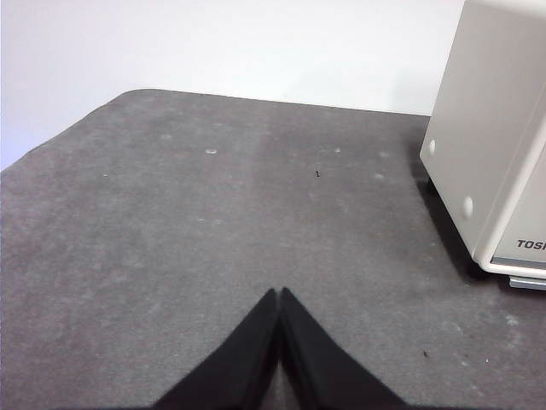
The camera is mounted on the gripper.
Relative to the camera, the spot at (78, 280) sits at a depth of 0.293 m.
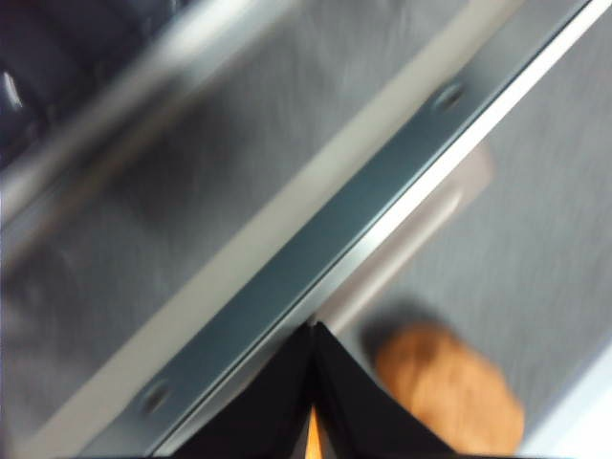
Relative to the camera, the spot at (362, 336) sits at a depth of 0.280 m.
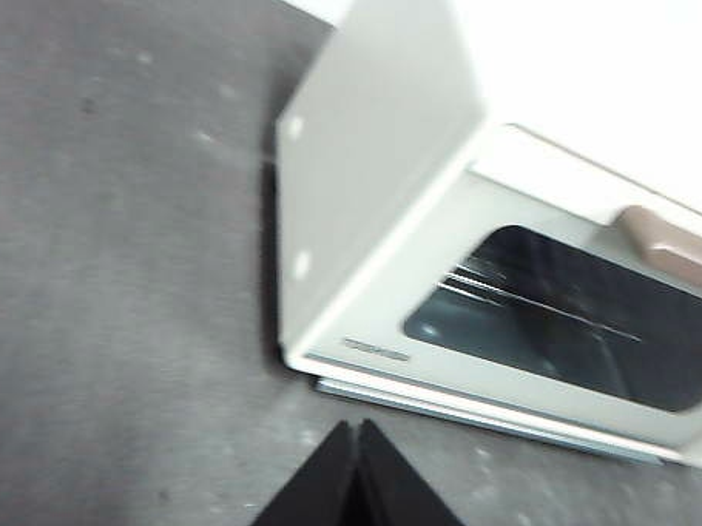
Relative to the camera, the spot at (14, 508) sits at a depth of 0.275 m.
